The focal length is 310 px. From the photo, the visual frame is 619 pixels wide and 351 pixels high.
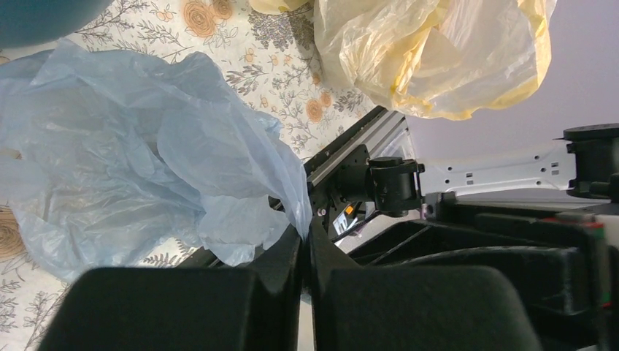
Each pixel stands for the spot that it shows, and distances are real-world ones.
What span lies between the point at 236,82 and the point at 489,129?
0.562 meters

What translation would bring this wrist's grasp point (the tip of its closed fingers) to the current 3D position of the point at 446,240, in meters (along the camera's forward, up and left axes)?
(0.031, -0.017, -0.080)

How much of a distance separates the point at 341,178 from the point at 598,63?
1.576 ft

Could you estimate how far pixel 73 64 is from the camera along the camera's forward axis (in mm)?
215

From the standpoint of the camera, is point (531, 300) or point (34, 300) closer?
point (531, 300)

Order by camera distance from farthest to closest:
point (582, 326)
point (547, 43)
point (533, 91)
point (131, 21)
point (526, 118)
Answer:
point (526, 118)
point (533, 91)
point (547, 43)
point (131, 21)
point (582, 326)

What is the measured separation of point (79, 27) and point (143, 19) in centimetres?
9.8

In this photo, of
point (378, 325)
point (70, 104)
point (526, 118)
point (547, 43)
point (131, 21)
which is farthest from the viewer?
point (526, 118)

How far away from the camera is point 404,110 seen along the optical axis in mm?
569

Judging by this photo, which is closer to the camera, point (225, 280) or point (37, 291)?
point (225, 280)

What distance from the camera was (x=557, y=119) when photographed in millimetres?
602

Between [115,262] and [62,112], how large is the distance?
12.2 centimetres

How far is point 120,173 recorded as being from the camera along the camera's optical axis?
0.785 feet

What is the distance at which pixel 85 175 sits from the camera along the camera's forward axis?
0.774ft

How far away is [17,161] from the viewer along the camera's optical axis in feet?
0.748

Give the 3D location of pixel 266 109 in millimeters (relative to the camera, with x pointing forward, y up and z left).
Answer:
(447, 99, 64)

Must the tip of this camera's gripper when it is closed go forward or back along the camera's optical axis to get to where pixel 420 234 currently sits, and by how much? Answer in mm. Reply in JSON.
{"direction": "forward", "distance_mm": 40}

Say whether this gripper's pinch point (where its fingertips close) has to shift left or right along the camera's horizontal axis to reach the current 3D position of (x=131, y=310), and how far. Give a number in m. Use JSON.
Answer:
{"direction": "left", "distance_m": 0.016}

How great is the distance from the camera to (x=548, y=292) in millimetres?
121

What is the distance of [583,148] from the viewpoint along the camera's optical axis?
0.386 meters

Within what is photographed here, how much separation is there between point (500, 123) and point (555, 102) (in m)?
0.100

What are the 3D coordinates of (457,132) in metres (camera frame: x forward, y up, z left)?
(0.729, 0.108, -0.341)

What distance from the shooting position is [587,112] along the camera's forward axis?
22.39 inches

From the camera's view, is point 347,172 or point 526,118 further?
point 526,118

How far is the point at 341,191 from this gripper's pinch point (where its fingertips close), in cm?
40.0

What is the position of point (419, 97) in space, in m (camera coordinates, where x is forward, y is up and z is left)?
(0.556, 0.144, -0.192)

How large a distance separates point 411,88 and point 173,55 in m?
0.383
